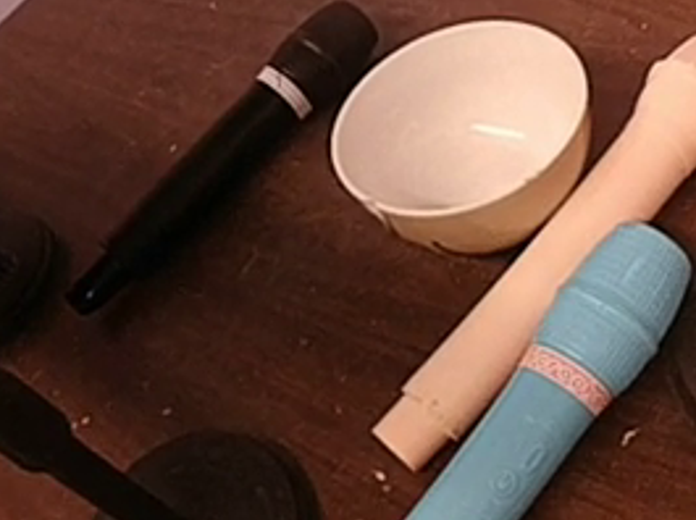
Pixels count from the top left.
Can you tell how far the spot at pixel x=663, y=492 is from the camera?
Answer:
31.0 cm
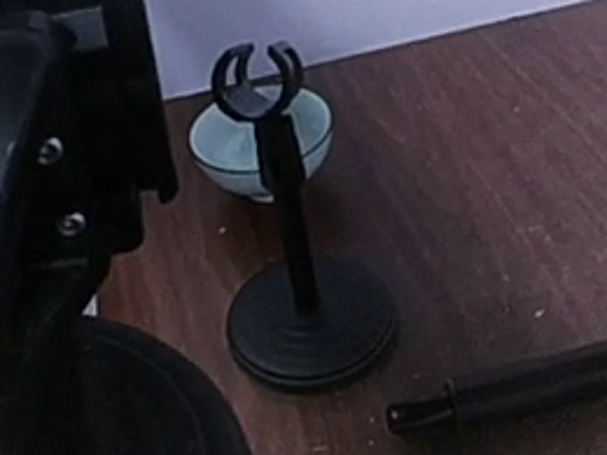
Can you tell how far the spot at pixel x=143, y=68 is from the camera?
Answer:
17.1 cm
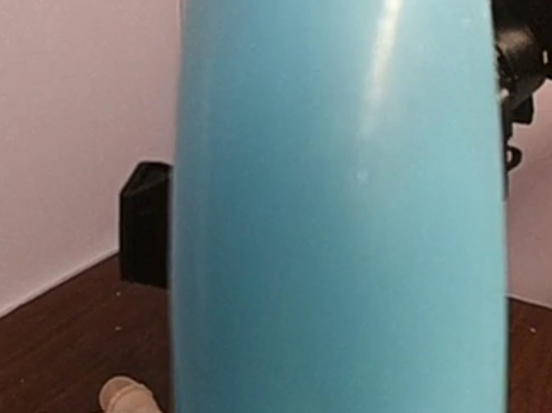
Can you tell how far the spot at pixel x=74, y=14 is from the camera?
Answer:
76.1 cm
